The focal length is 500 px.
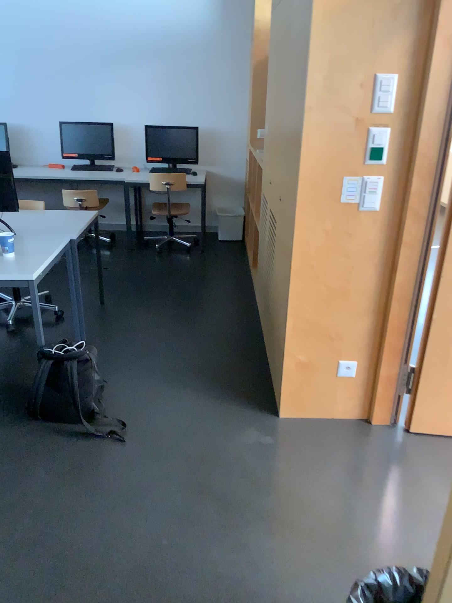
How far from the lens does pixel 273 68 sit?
3074 mm

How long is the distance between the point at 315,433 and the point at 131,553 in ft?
3.50

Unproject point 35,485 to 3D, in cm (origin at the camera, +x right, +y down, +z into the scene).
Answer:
(-80, 80, 212)

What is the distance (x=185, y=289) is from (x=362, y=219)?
226 cm

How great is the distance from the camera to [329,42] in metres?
1.96

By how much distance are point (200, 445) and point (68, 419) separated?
67 centimetres

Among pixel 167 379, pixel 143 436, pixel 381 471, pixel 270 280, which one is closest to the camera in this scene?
pixel 381 471

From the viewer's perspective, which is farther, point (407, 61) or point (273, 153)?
point (273, 153)

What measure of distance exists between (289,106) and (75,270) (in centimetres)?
205

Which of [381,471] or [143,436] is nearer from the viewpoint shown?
[381,471]

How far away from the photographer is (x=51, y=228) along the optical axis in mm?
3182

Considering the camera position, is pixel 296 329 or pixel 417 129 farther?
pixel 296 329

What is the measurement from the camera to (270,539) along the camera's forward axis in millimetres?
1888

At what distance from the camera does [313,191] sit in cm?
218

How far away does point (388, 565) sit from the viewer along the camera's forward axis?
5.87 feet

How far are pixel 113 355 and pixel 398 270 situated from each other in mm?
1813

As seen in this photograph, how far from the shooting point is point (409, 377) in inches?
97.3

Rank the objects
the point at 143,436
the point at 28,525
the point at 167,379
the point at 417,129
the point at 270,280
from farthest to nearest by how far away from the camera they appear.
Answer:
the point at 270,280 → the point at 167,379 → the point at 143,436 → the point at 417,129 → the point at 28,525

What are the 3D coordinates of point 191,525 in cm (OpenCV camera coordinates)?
(-13, 89, 194)

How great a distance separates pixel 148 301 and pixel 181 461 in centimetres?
190

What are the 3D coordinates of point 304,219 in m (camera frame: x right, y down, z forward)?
(0.35, -0.34, 2.23)

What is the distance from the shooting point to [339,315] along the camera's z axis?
7.87ft

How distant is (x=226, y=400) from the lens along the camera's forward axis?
2.75 metres
